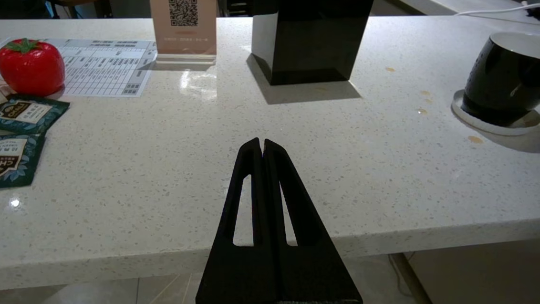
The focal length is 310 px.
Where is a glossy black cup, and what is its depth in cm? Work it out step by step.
Position in the image: (503, 87)
Edge pixels: (498, 125), (511, 32)
Size in the image = sqrt((511 - 498)^2 + (125 - 32)^2) = 94 px
Physical size ≈ 12.1 cm
Distance = focal length * physical size / size in the image = 310 * 12.1 / 94 = 39.9 cm
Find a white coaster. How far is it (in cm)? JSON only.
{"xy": [526, 124], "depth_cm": 41.0}
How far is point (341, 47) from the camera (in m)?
0.463
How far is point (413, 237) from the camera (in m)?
0.298
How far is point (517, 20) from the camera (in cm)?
76.5
